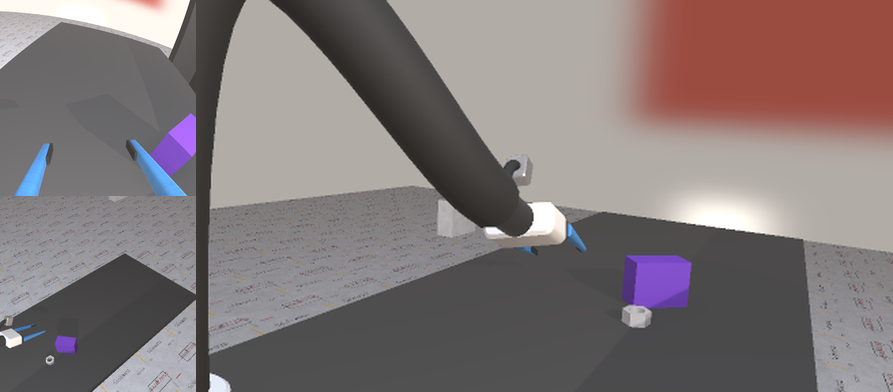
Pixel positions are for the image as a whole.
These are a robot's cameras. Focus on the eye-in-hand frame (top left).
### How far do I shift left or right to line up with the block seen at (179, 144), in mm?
Right by 104 mm

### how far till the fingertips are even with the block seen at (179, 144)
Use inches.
0.4 in

